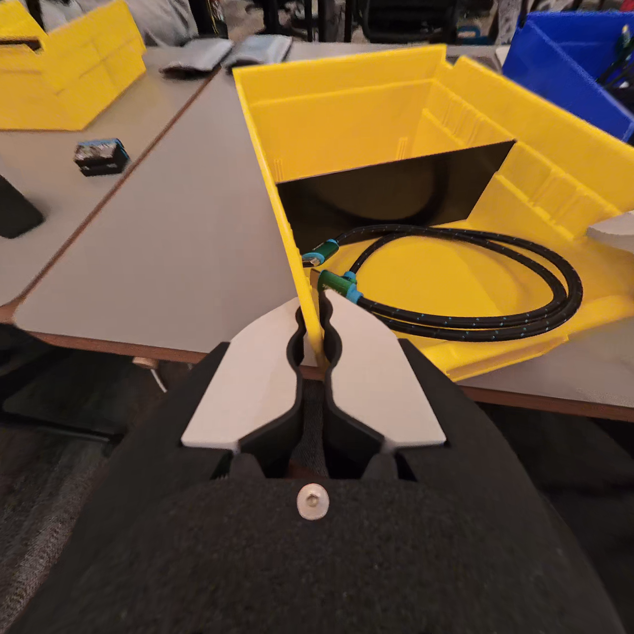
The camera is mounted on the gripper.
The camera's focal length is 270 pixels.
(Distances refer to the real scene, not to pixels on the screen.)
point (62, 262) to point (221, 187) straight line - 7.2 inches
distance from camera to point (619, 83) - 12.6 inches
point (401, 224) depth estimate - 9.6 inches
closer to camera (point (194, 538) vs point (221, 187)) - point (194, 538)
